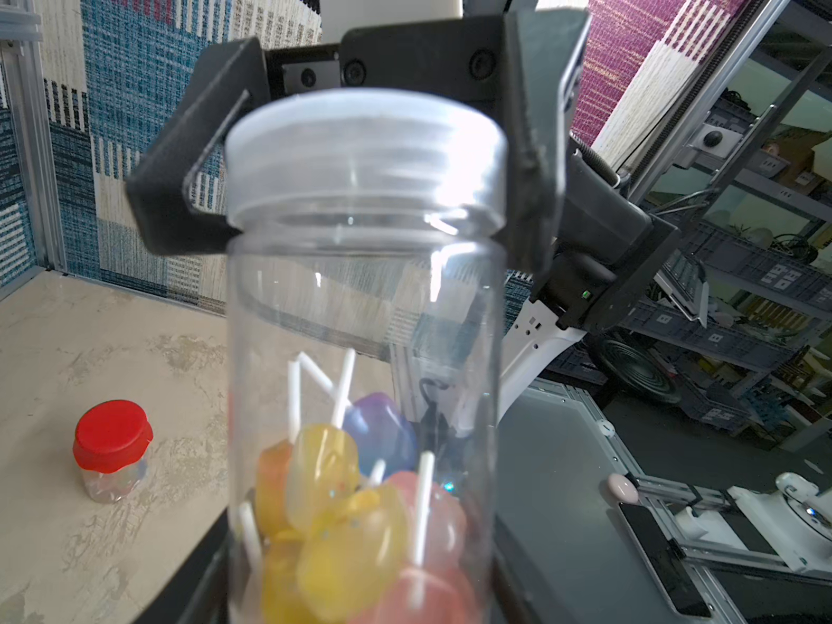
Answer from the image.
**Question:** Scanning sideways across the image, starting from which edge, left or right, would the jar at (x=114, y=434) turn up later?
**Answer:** right

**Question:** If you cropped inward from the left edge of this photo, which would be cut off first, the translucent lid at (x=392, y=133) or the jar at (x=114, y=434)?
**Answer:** the jar

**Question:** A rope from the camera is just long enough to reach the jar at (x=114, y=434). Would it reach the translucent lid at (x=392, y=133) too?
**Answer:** yes

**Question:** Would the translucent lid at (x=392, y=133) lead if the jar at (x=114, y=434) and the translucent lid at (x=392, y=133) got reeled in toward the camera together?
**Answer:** yes

